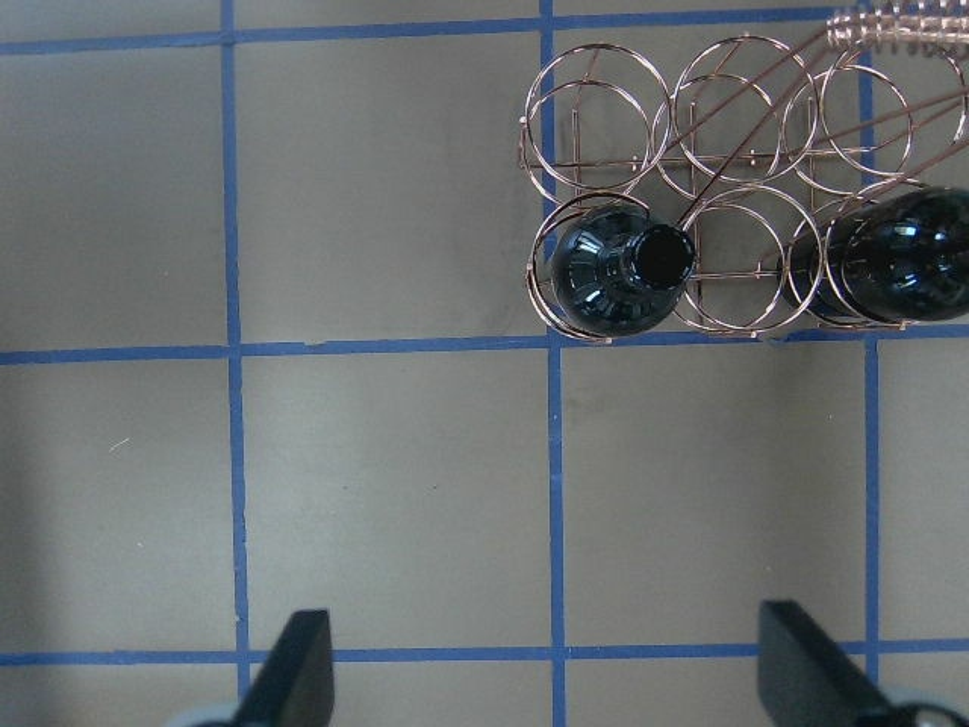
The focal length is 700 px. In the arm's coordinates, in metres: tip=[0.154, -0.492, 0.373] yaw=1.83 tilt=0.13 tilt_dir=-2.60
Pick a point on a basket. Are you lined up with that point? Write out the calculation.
Basket: pixel (894, 28)
Spot straight below the gripper: (523, 453)
Error right in the picture ~ 0.110 m
Error up in the picture ~ 0.159 m
Picture right, in the arm's axes = (cos(yaw), sin(yaw)) = (cos(1.83), sin(1.83)) = (-0.256, 0.967)
Picture up, in the arm's axes = (-sin(yaw), cos(yaw)) = (-0.967, -0.256)
Move = error right * picture right + error up * picture up = 0.110 * (-0.256, 0.967) + 0.159 * (-0.967, -0.256) = (-0.182, 0.066) m
New position = tip + move = (0.154, -0.492) + (-0.182, 0.066) = (-0.028, -0.426) m
Distance to move = sqrt((-0.182)**2 + 0.066**2) = 0.194 m
Lined up (within 0.02 m)? 0.194 >= 0.02, so no
